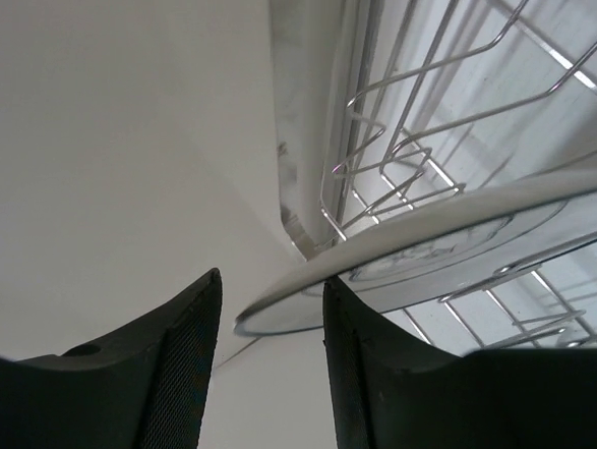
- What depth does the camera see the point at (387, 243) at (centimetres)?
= 10.8
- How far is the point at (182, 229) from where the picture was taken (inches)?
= 14.9
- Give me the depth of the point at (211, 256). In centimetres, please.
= 46.1
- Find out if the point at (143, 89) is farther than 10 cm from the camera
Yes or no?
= yes
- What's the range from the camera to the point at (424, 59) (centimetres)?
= 23.4
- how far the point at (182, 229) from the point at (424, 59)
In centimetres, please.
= 25.4
